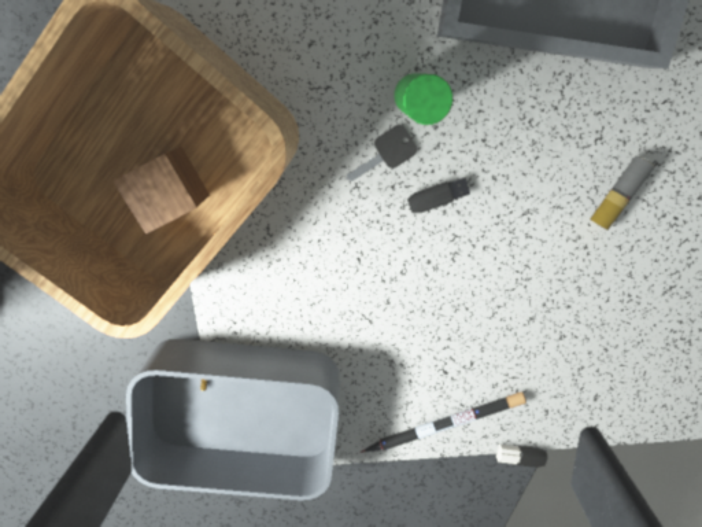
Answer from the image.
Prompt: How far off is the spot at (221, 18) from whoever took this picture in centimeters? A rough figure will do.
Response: 36 cm.

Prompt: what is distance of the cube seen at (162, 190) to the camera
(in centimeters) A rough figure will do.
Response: 35 cm.

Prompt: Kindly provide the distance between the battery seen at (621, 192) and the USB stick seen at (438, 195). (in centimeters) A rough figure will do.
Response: 12 cm.

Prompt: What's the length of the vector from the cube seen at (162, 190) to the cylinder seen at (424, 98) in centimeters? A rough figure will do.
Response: 17 cm.

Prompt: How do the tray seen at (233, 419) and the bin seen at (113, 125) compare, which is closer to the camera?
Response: The bin.

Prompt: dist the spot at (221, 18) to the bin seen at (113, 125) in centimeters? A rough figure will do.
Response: 10 cm.

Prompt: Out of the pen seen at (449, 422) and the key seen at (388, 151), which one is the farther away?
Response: The pen.

